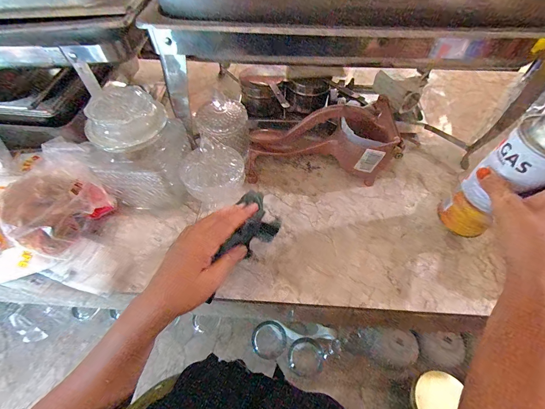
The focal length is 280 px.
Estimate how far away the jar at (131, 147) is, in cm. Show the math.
Edges: (136, 85), (136, 209)
Actual size ≈ 18.1 cm
Size in pixels = 209 - 85 = 124 px
Distance from the camera = focal length * actual size / size in pixels = 280 * 18.1 / 124 = 40.9 cm
